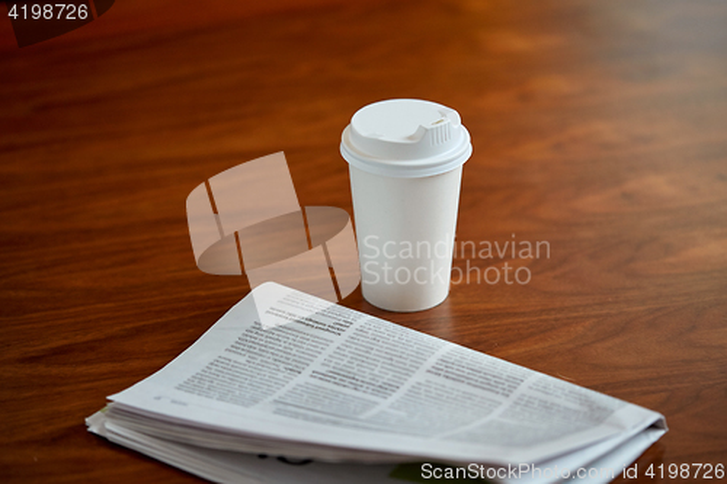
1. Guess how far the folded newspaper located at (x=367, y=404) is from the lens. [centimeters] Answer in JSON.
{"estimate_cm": 65.2}
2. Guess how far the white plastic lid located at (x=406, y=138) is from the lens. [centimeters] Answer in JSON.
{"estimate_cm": 70.7}
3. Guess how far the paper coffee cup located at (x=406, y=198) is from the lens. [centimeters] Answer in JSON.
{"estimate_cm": 72.6}
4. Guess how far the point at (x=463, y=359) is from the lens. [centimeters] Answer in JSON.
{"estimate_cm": 69.1}
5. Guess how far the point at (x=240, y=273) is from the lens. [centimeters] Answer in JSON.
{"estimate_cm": 81.9}
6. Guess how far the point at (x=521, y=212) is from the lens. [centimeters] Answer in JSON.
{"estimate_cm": 87.9}
